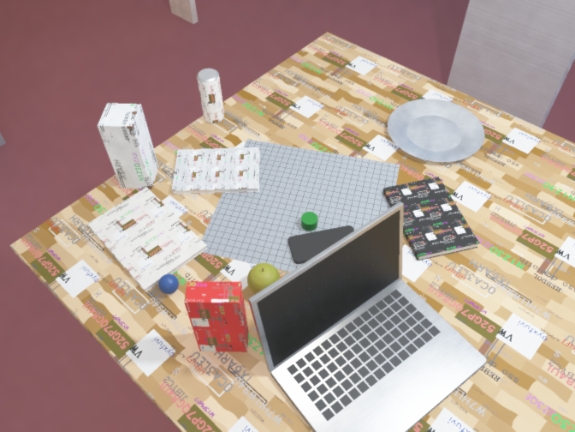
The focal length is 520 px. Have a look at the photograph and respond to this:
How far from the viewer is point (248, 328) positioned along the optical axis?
0.97m

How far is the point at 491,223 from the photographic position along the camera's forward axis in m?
1.12

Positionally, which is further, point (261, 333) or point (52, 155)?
point (52, 155)

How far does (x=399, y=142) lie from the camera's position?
1259 mm

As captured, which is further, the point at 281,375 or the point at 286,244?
the point at 286,244

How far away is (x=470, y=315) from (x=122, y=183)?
0.79 metres

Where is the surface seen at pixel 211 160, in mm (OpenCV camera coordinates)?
(-179, -131, 1232)

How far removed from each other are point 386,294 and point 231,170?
0.46 m

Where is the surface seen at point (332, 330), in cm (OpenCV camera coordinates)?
(8.1, 20.7, 95.3)

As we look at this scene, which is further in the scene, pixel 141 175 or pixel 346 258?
pixel 141 175

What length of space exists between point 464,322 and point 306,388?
12.59 inches

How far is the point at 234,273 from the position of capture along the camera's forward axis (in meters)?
1.05

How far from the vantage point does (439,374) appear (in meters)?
0.90

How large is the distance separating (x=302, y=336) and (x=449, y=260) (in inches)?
14.06

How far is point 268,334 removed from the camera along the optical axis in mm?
843

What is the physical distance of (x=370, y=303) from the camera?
3.238ft

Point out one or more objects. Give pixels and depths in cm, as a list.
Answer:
- box (217, 315): 83.7 cm
- plate (435, 130): 130.0 cm
- book (216, 171): 121.1 cm

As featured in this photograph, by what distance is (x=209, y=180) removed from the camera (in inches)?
46.92
